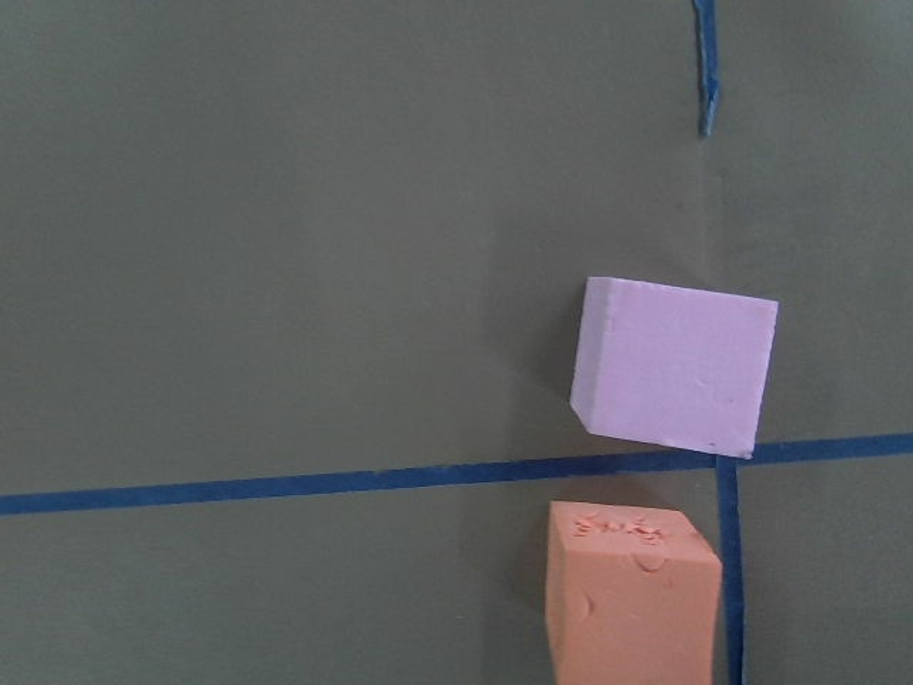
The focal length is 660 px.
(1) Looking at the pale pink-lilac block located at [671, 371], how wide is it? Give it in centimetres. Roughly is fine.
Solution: ~7 cm
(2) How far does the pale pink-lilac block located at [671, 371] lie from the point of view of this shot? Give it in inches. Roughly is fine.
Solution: ~10 in
